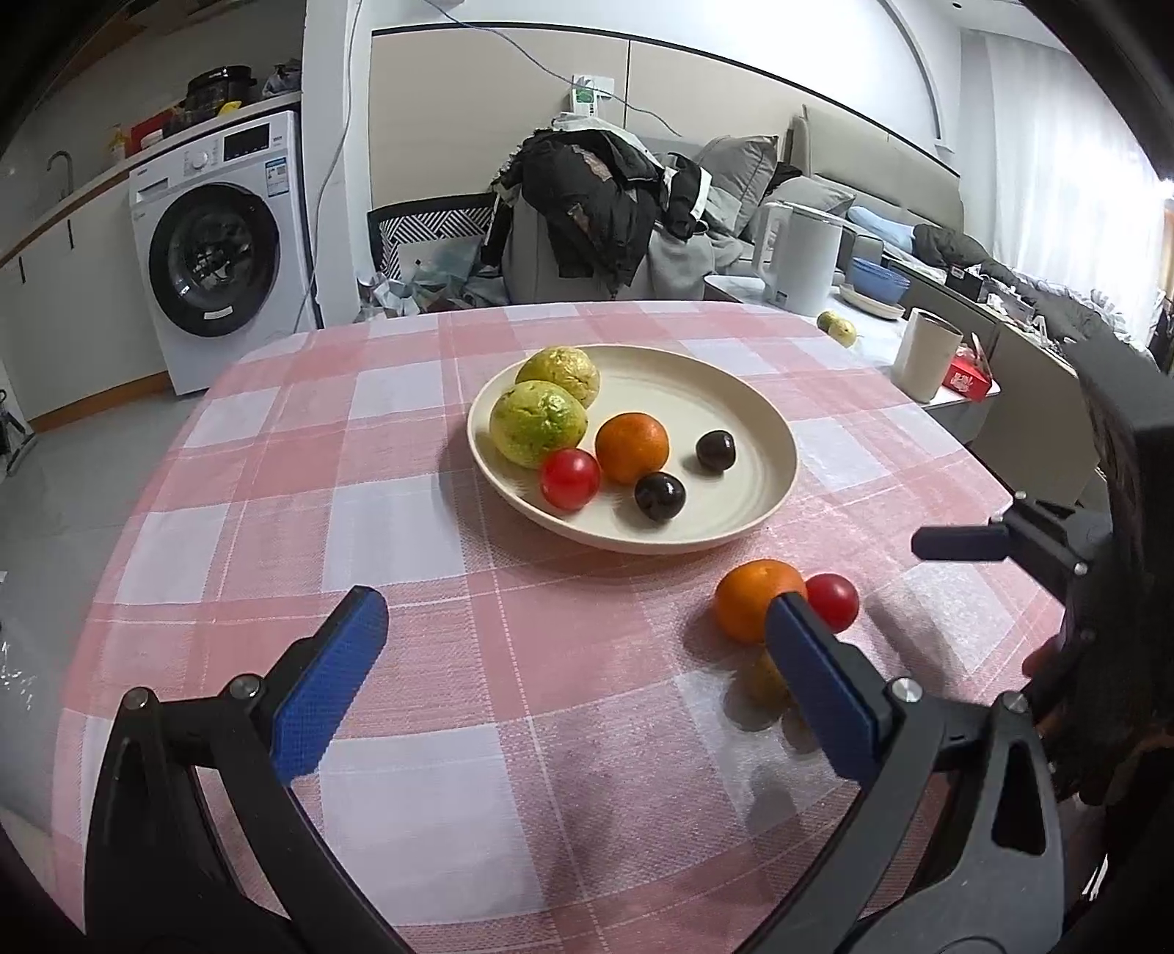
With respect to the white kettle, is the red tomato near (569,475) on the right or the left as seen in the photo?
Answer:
left
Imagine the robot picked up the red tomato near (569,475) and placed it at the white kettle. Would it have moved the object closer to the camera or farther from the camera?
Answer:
farther
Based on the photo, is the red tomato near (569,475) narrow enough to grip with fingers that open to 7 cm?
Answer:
Yes
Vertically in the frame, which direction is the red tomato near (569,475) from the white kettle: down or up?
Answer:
down
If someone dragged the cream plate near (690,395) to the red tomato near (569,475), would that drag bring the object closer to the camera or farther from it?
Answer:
closer
